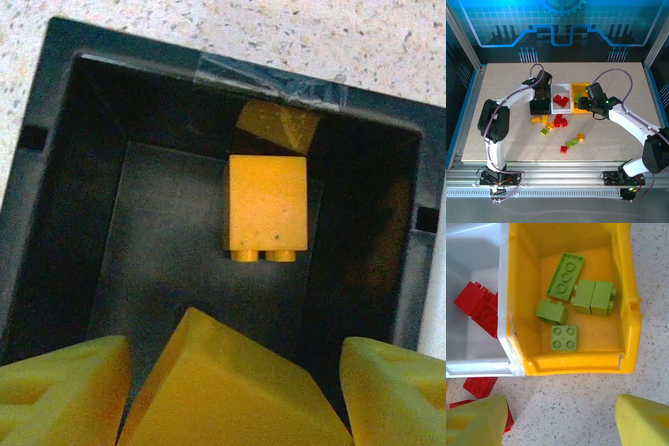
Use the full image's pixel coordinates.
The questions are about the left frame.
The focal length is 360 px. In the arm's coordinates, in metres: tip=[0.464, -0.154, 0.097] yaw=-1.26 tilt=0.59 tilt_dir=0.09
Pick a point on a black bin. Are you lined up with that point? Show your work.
Black bin: at (25, 186)
Spot straight below the gripper: (211, 311)
Offset right in the picture ≈ -0.055 m
Offset up in the picture ≈ 0.043 m
Picture right, in the arm's axes = (cos(yaw), sin(yaw)) = (cos(-1.26), sin(-1.26)) = (0.306, -0.952)
Picture up, in the arm's axes = (-sin(yaw), cos(yaw)) = (0.952, 0.306)
Move = offset right × picture right + offset up × picture up = -0.055 × (0.306, -0.952) + 0.043 × (0.952, 0.306) = (0.024, 0.066) m
Target = tip + move = (0.464, -0.154) + (0.024, 0.066) = (0.488, -0.088) m
Length of the move = √(0.024² + 0.066²) = 0.070 m
Lined up (within 0.02 m)? 0.070 ≥ 0.02, so no
